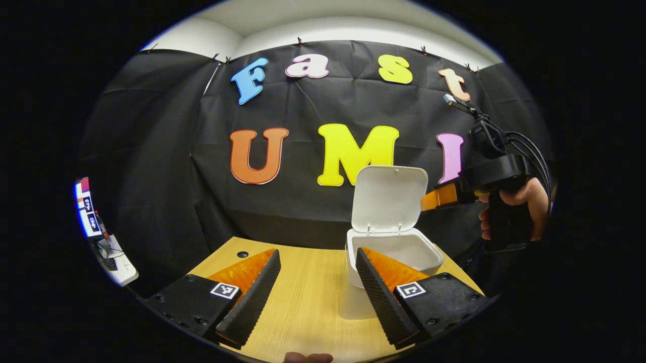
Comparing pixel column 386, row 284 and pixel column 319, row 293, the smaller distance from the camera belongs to pixel column 386, row 284.
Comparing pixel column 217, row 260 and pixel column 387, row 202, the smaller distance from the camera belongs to pixel column 387, row 202.
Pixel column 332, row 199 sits 65.8 centimeters from the camera.
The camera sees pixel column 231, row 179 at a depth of 66.1 centimeters.
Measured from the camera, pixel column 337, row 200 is 65.9 centimeters away.
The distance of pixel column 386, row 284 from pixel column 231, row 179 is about 74.6 centimeters.
